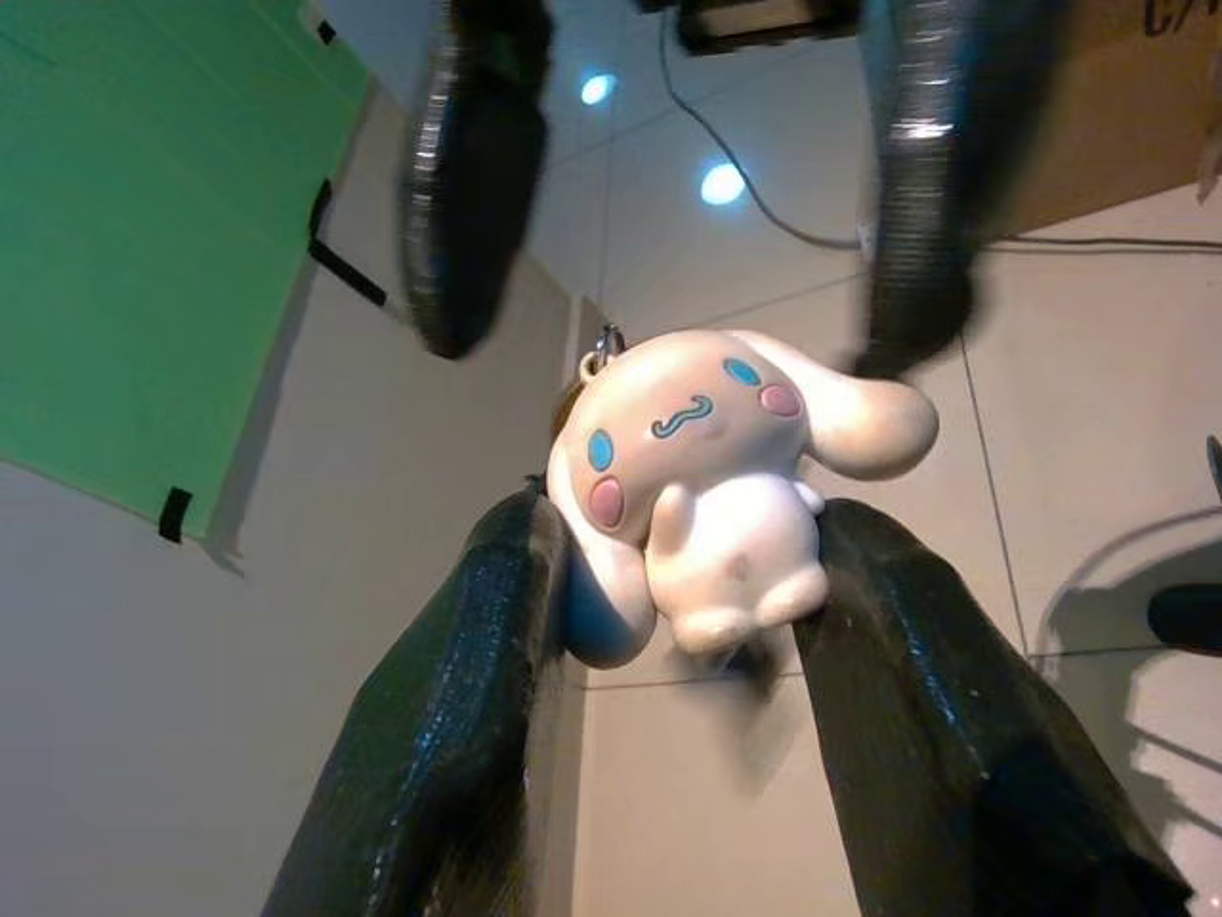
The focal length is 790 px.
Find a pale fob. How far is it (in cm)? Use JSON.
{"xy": [680, 495], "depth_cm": 9.0}
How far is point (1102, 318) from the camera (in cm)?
91.3
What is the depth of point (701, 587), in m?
0.087
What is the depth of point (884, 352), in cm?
8.6
